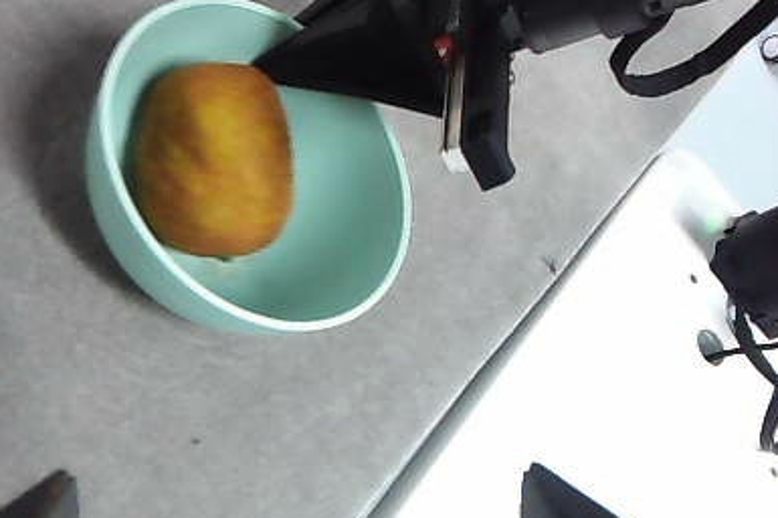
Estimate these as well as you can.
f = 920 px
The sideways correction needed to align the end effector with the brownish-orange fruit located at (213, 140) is 0.031 m left.
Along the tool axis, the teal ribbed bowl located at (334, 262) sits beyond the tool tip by 0.209 m.
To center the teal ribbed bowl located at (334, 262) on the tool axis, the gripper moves 0.011 m right and 0.042 m down.
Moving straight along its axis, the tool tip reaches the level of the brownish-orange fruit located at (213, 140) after 0.199 m.
